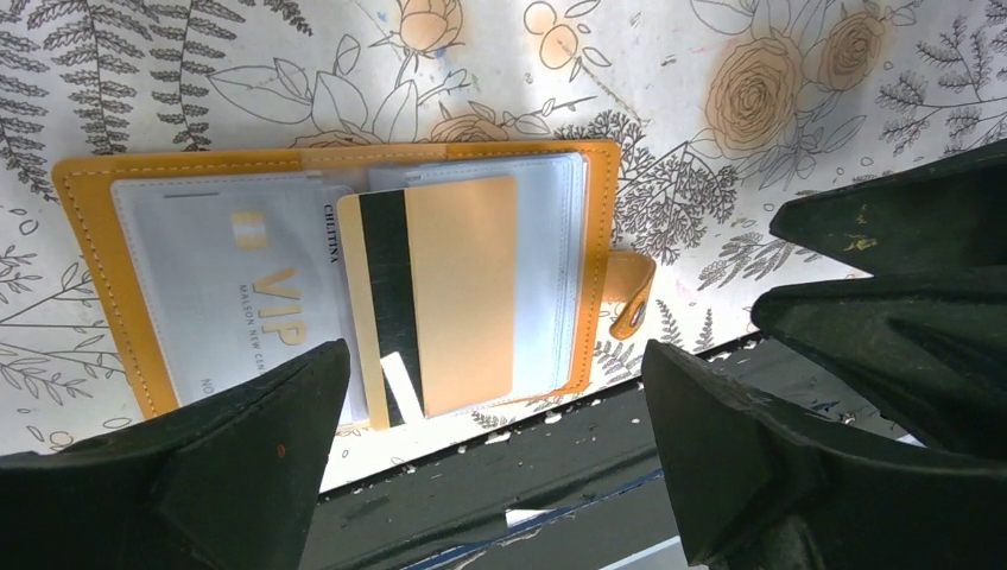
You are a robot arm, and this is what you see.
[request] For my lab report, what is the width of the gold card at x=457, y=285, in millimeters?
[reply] 56 millimeters
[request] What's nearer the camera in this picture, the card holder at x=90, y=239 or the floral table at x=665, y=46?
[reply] The card holder
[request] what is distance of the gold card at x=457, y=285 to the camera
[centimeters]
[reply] 17.7 centimeters
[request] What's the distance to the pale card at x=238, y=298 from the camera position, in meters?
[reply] 0.160 meters
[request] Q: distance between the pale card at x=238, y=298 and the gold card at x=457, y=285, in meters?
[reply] 0.070 meters
